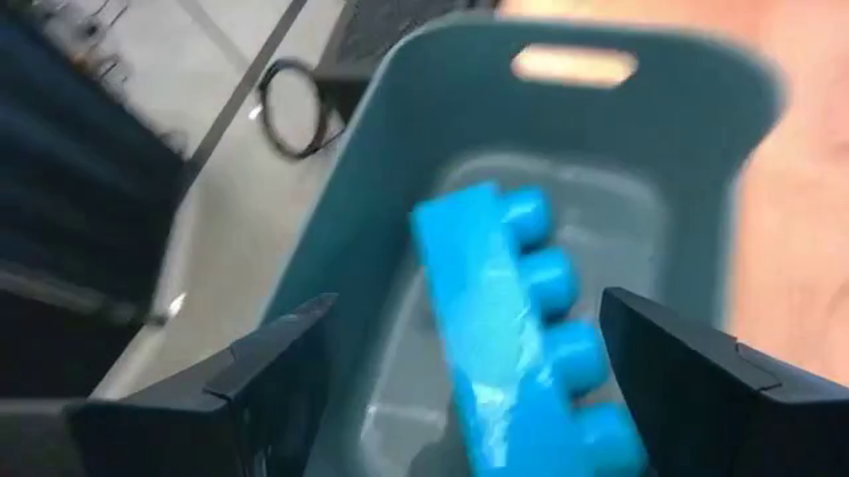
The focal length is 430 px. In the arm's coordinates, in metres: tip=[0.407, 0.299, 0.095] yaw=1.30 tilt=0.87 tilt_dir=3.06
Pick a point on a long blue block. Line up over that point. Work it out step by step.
Long blue block: at (518, 331)
Where the gripper would land: (484, 358)
Gap right in the picture ≈ 0.012 m
Gap up in the picture ≈ 0.009 m
Picture right, in the arm's axes = (cos(yaw), sin(yaw)) = (cos(1.30), sin(1.30)) = (0.267, 0.964)
Picture up, in the arm's axes = (-sin(yaw), cos(yaw)) = (-0.964, 0.267)
Move = gap right × picture right + gap up × picture up = 0.012 × (0.267, 0.964) + 0.009 × (-0.964, 0.267) = (-0.005, 0.014) m
Target = tip + move = (0.407, 0.299) + (-0.005, 0.014) = (0.402, 0.313) m
Length of the move = √((-0.005)² + 0.014²) = 0.015 m
Lined up already (within 0.02 m)? 0.015 < 0.02, so yes
